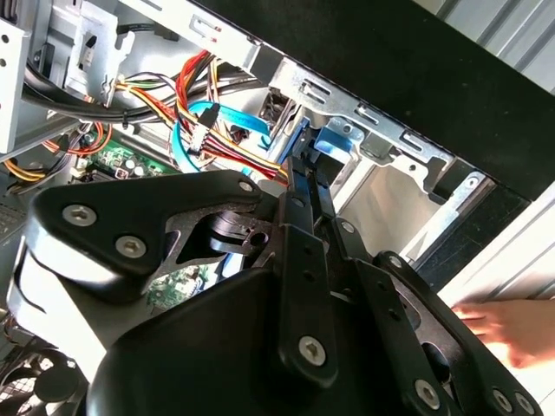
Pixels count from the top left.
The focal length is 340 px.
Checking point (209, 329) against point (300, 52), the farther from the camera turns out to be point (300, 52).
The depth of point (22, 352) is 34.1 centimeters.
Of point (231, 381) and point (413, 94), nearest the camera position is point (231, 381).
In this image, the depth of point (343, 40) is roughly 12.0 centimeters.
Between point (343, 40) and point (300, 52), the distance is 1.6 centimeters.
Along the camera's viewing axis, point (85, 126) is 28.9 centimeters out.
